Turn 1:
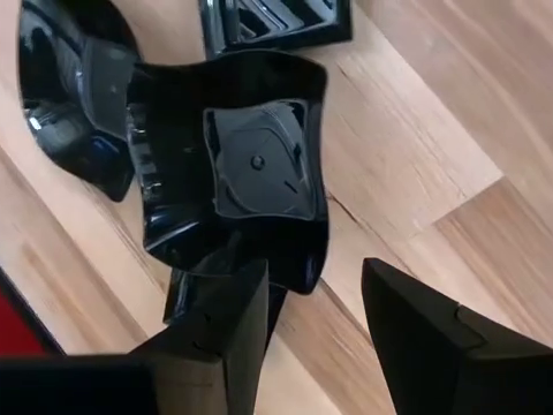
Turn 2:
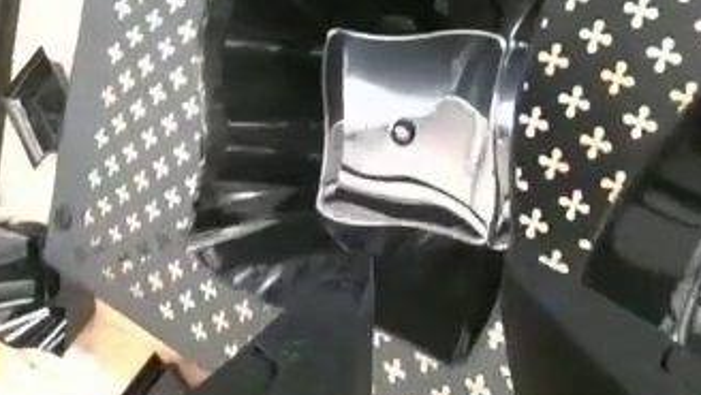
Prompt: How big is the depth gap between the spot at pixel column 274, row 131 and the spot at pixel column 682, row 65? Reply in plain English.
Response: Close to 3.6 centimetres.

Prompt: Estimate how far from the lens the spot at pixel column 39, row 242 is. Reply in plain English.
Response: About 48.4 centimetres.

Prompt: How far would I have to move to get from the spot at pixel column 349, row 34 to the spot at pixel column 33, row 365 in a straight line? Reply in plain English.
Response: About 47.0 centimetres, straight-line.

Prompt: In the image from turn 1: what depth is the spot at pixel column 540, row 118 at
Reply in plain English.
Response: 12.6 centimetres, roughly.

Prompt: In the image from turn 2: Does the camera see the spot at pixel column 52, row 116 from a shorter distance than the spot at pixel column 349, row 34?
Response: no

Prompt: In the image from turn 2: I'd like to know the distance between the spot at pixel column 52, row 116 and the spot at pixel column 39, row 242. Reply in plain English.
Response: I get 8.7 centimetres.

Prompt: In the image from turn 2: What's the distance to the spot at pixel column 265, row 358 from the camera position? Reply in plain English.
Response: Approximately 7.3 centimetres.

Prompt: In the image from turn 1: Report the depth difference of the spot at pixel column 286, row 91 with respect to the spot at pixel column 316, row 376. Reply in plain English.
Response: Around -7.2 centimetres, I think.

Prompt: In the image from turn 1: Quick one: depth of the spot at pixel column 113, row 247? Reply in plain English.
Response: About 23.9 centimetres from the camera.

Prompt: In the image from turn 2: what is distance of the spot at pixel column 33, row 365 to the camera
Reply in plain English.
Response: The depth is 54.2 centimetres.

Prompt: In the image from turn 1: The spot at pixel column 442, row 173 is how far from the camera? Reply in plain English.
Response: Close to 14.4 centimetres.

